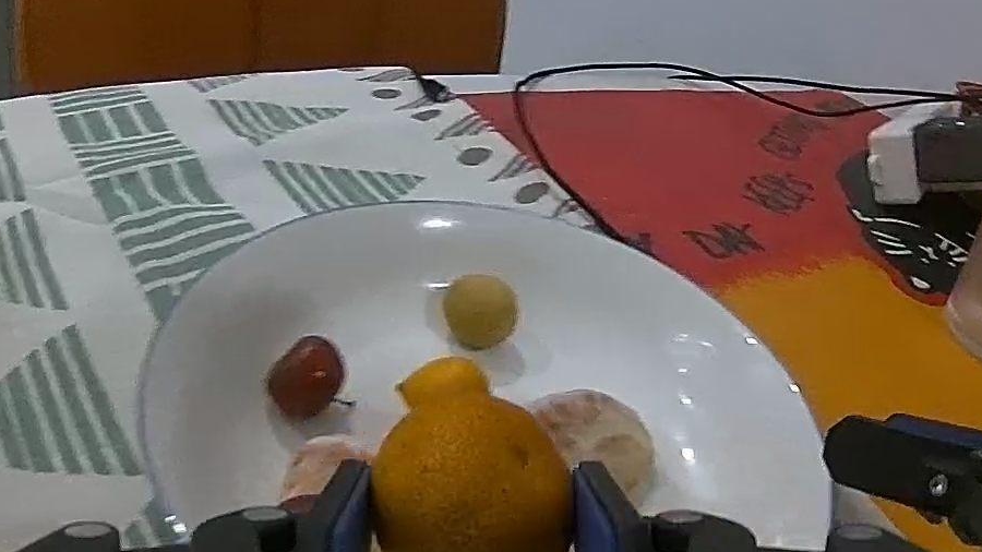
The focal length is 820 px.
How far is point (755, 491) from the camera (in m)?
0.244
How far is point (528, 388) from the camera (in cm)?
29.2
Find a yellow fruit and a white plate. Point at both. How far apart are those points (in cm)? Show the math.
Yellow fruit: pixel (470, 486), depth ~ 13.3 cm
White plate: pixel (615, 323), depth ~ 30.7 cm
Gap across the image ~ 5.7 cm
Depth gap = 30.7 - 13.3 = 17.4 cm
Straight-line distance = sqrt(gap across the image**2 + depth gap**2) = sqrt(5.7**2 + 17.4**2) = 18.3 cm
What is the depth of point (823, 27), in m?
0.813
